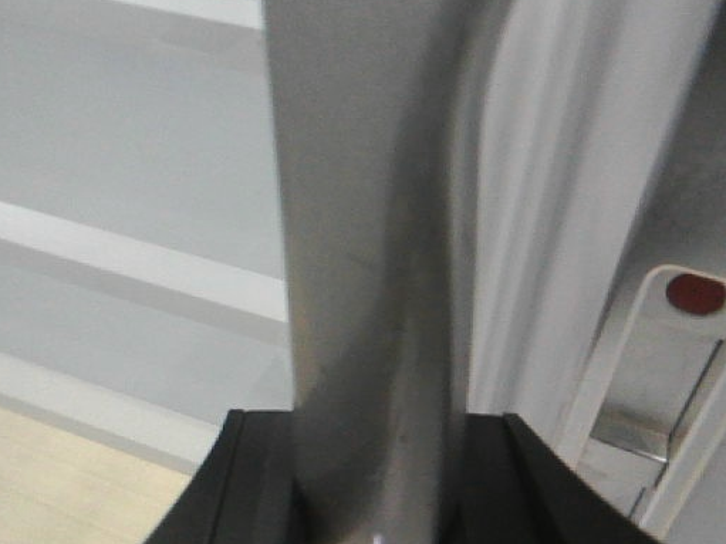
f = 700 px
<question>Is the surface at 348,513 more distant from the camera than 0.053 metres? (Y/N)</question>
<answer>Y.</answer>
